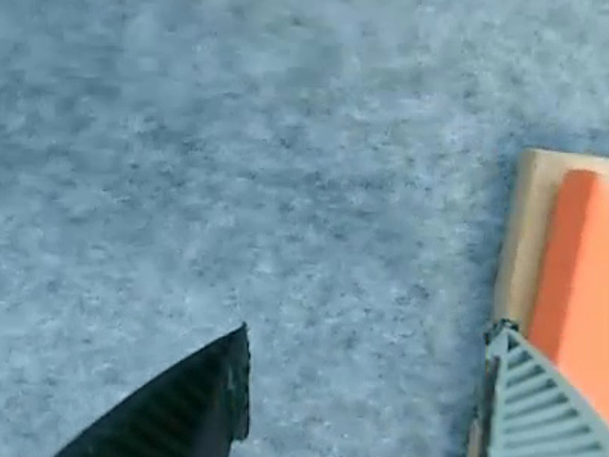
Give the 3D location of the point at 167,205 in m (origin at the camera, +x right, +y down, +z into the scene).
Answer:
(-0.028, -0.005, 0.140)

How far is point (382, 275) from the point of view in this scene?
0.144 meters

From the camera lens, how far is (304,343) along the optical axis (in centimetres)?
14.6

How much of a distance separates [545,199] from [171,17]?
3.15 inches

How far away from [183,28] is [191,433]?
7.7 centimetres

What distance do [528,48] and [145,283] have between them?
0.295ft

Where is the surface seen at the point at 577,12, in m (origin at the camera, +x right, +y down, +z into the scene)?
(0.053, -0.042, 0.136)

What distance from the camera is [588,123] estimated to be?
14.0 cm

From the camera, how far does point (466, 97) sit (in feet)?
0.453

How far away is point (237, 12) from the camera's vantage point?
13.4 cm

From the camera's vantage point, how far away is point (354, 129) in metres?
0.139

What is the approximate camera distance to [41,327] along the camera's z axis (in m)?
0.143

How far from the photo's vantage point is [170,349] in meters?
0.145

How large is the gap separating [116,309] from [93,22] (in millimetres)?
57
